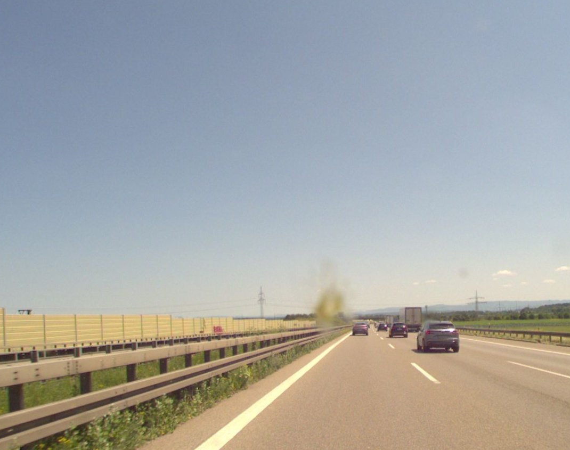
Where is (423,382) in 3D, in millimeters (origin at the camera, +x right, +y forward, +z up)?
(3502, 12243, -3867)

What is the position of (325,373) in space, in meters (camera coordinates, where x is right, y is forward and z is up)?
(1.28, 15.12, -4.40)

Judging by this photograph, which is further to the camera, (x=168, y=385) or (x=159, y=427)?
(x=168, y=385)

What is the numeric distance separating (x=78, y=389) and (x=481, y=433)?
6.00 m

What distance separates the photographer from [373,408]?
343 inches

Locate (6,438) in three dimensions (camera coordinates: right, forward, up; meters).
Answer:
(-2.42, 4.66, -1.86)

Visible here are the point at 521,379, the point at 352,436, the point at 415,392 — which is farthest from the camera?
the point at 521,379

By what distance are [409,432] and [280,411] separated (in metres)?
2.66

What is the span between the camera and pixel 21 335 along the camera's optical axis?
4464 cm

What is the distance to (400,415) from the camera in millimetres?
7804

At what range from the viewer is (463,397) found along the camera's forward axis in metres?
9.59

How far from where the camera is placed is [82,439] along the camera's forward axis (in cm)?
646

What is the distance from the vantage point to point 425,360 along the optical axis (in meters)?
18.9

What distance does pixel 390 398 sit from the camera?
9.71 metres

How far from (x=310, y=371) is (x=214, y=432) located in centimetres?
909

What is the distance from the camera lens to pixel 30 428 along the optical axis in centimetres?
503

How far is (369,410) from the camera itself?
838 centimetres

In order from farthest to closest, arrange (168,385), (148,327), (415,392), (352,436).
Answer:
(148,327)
(415,392)
(168,385)
(352,436)

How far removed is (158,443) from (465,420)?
4.39 meters

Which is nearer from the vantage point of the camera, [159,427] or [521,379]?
[159,427]

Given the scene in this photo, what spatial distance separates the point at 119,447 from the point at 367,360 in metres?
15.1

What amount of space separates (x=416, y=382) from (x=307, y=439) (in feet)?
21.6

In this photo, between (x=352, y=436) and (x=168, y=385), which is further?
(x=168, y=385)
